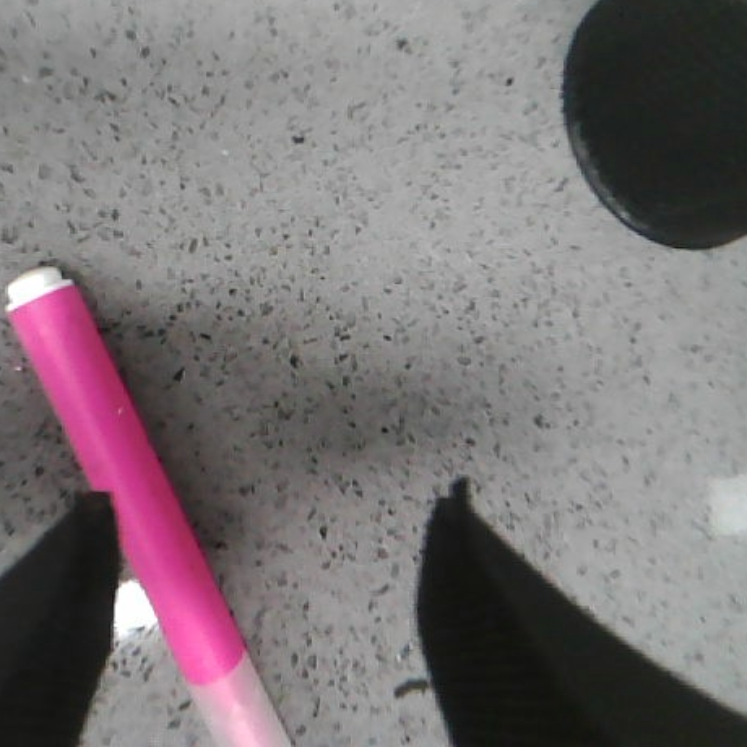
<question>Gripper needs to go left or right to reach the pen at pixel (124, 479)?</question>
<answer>Left, no doubt.</answer>
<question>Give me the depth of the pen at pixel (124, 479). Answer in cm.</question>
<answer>Approximately 18 centimetres.</answer>
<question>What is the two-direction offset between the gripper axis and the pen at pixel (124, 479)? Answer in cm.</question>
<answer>Go 3 centimetres to the left and 2 centimetres down.</answer>
